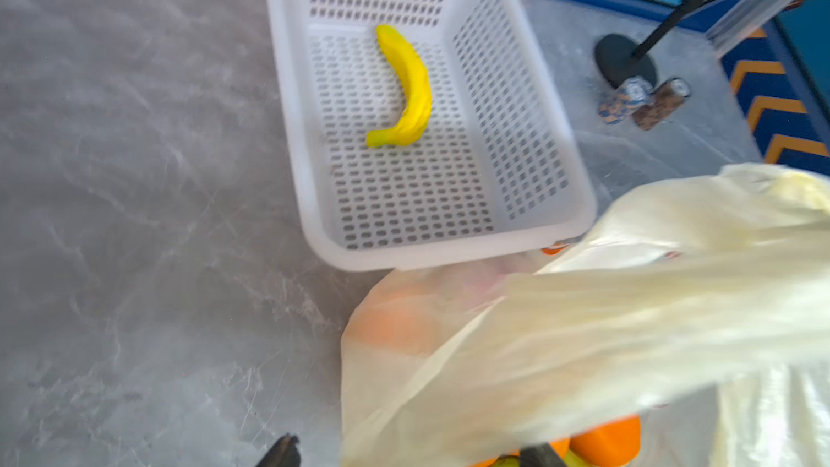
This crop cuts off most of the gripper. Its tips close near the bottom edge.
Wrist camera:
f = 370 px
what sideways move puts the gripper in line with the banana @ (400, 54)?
0.007 meters left
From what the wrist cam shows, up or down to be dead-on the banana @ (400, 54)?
up
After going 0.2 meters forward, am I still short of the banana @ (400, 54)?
yes
